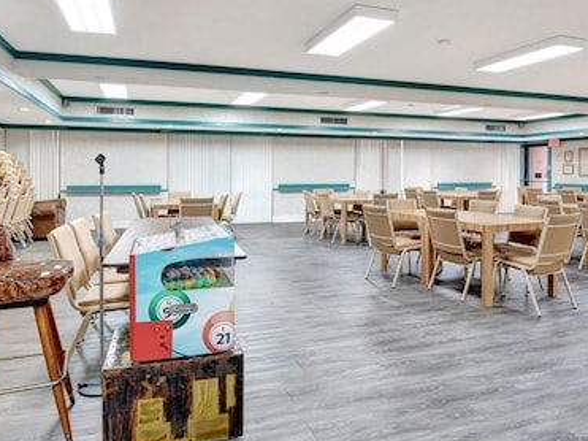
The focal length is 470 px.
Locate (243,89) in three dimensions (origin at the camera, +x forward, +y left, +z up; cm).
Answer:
(684, 74, 196)

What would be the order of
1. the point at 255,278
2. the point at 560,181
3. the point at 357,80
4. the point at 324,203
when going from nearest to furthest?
the point at 255,278
the point at 357,80
the point at 324,203
the point at 560,181

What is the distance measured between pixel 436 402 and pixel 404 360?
551mm

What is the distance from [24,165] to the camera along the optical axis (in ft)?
32.1

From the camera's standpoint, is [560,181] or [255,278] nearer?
[255,278]

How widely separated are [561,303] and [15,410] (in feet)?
14.3

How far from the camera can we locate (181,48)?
5.43 metres

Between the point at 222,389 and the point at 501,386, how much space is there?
5.30 ft

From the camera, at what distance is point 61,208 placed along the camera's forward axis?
915 centimetres

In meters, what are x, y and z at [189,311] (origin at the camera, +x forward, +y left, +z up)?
(2.16, 0.47, -0.40)

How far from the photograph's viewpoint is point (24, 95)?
6229mm

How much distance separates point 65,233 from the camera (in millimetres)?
2814

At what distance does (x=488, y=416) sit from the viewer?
2399 mm

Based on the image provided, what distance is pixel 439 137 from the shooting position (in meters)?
12.1

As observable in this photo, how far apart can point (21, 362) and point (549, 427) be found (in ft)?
10.3

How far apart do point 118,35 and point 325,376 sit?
4.07m

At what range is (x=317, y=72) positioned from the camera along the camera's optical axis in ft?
21.9

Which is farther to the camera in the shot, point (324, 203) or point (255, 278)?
point (324, 203)

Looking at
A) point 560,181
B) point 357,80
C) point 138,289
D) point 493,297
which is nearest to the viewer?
point 138,289

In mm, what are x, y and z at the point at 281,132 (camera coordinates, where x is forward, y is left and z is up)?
(10816, 279, 2089)

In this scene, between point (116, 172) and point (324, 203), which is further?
point (116, 172)

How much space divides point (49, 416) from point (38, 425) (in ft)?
0.30

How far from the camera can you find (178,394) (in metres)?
2.17
